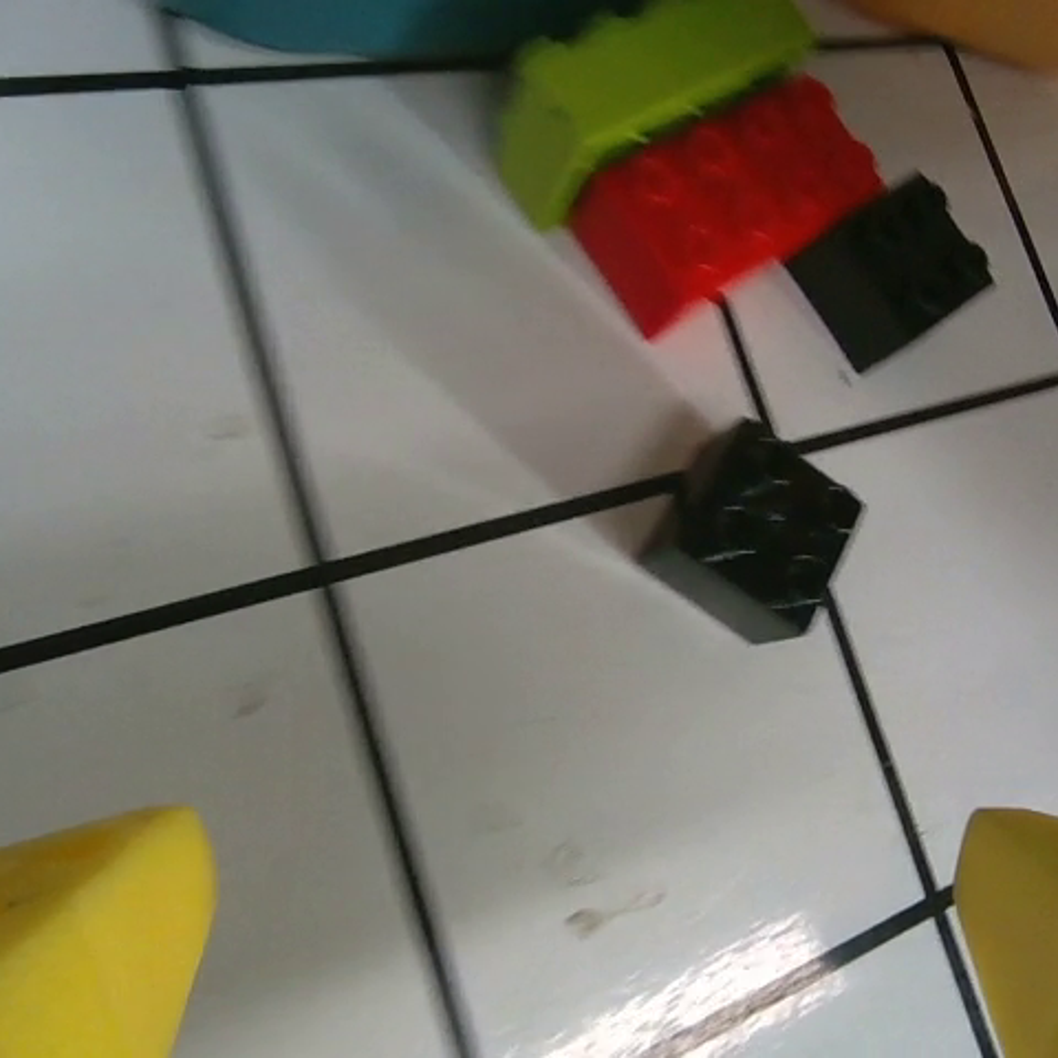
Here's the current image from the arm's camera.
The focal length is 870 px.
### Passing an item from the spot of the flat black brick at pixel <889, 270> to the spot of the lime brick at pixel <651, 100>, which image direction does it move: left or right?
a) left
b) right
a

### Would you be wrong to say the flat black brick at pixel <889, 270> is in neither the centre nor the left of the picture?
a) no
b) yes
a

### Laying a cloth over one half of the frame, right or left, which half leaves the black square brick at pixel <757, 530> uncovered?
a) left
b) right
a

